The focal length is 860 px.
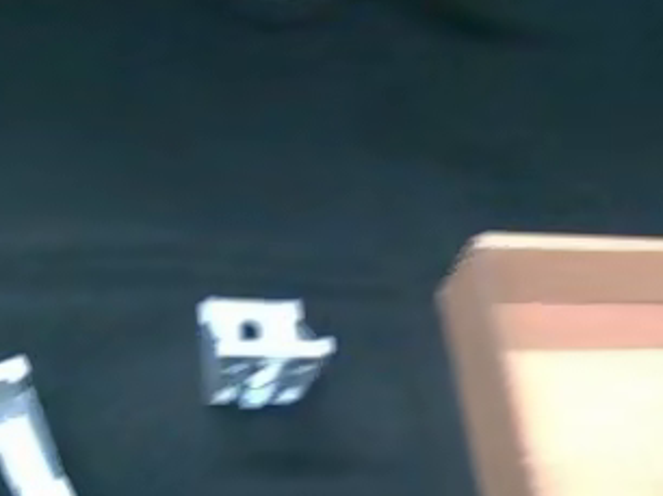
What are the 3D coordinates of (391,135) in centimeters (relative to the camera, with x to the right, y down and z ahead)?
(2.6, -4.9, 38.7)

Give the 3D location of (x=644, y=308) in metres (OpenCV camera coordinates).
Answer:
(0.132, 0.027, 0.372)

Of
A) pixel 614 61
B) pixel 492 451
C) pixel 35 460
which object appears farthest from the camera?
pixel 614 61

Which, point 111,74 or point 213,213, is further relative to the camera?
point 111,74

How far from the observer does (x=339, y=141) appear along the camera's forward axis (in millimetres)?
377

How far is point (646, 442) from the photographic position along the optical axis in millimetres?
336

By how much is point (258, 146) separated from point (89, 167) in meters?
0.071

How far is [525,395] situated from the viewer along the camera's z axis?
332 mm

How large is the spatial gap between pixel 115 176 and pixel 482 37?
203 millimetres

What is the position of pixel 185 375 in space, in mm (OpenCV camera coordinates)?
(-52, 45, 298)

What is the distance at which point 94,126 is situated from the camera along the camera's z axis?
34.7 cm

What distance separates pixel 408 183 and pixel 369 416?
0.369ft

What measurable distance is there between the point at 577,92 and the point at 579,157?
0.042 meters

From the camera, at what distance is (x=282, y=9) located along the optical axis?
412 mm

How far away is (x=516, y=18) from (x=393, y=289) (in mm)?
186

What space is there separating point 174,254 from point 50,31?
0.121m

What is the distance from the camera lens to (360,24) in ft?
1.381

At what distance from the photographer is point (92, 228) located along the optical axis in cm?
32.1

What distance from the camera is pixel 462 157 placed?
0.392m

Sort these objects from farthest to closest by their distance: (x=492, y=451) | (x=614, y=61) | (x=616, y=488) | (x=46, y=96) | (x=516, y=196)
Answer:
(x=614, y=61)
(x=516, y=196)
(x=46, y=96)
(x=616, y=488)
(x=492, y=451)

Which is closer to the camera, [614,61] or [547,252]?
[547,252]

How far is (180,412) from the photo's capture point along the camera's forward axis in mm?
290

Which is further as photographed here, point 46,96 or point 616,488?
point 46,96
